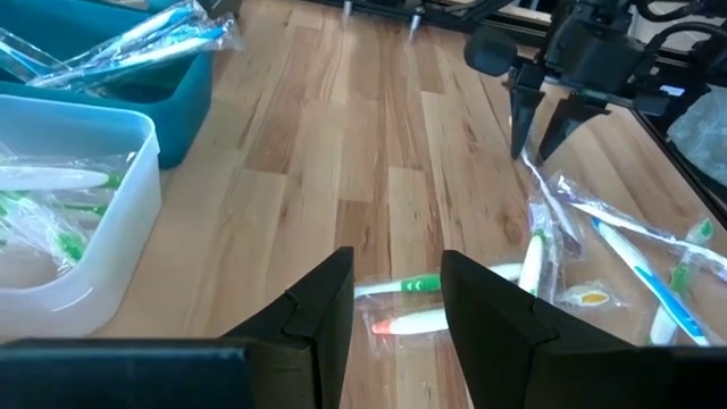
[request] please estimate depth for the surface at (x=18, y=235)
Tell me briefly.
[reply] 8.0 inches, roughly.
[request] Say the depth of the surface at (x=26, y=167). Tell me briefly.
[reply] 8.1 inches, roughly.
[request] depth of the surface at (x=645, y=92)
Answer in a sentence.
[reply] The depth is 13.1 inches.
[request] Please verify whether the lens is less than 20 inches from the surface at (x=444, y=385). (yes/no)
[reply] Yes
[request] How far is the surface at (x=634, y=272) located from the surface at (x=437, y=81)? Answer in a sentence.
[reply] The distance is about 12.4 inches.
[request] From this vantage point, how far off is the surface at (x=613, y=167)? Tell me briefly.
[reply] Approximately 16.9 inches.
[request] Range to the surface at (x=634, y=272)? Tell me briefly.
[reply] Roughly 12.2 inches from the viewpoint.
